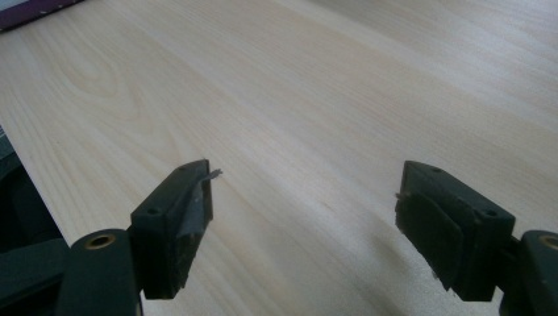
Looking at the surface at (262, 158) and the surface at (220, 99), the one further back is the surface at (220, 99).
Looking at the surface at (320, 177) and the surface at (265, 69), the one further back is the surface at (265, 69).
Looking at the surface at (442, 156) and the surface at (413, 36), the one further back is the surface at (413, 36).
From where the picture was taken, the surface at (352, 149) is about 144 millimetres away.
